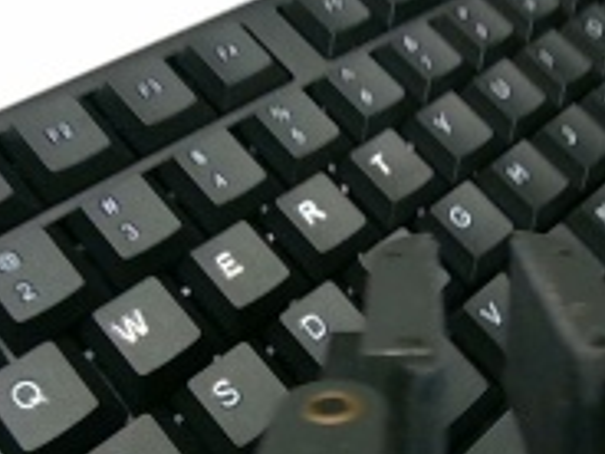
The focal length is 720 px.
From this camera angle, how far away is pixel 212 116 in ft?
0.496

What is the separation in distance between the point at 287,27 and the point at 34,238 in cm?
7.3

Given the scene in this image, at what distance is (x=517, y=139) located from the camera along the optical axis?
159mm

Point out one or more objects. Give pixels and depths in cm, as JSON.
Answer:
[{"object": "keyboard", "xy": [409, 159], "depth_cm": 14.7}]

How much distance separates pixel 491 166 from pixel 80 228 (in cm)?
8.2

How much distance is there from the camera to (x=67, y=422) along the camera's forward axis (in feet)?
0.376

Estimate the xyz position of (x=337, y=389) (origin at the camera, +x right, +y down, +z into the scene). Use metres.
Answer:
(0.004, 0.016, 0.072)

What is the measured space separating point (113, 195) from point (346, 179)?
0.044 meters

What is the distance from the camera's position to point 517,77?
0.534ft

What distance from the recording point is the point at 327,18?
164 millimetres

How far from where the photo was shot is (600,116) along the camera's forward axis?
163 mm

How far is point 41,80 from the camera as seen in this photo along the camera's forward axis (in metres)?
0.177

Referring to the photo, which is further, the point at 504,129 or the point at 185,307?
the point at 504,129

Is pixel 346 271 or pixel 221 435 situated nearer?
pixel 221 435

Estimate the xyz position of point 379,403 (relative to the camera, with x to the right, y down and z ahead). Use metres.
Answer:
(0.008, 0.017, 0.069)

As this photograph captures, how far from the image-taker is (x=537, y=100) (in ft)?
0.525

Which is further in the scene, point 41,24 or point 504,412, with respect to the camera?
point 41,24

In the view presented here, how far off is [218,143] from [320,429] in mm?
86
